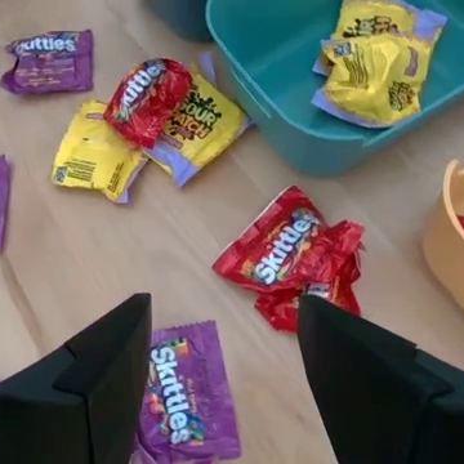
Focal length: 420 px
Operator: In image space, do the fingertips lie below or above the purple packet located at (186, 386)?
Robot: above
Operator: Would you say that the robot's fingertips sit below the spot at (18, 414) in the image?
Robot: no
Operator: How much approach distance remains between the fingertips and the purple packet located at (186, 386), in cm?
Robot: 11.5
